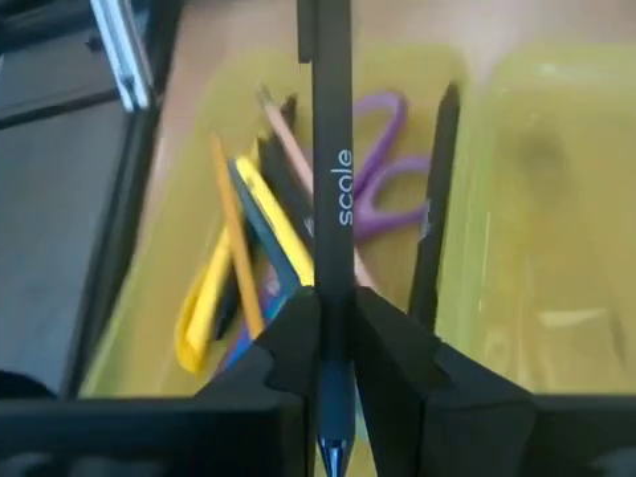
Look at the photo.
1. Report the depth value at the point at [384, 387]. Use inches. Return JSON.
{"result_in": 3.1}
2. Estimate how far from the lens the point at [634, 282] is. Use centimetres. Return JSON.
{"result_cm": 16.9}
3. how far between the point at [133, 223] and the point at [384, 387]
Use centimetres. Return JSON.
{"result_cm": 21.1}
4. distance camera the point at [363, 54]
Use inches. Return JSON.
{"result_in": 10.0}
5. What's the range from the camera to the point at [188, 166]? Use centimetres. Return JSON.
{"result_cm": 25.0}
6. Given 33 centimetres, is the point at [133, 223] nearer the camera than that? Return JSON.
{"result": true}
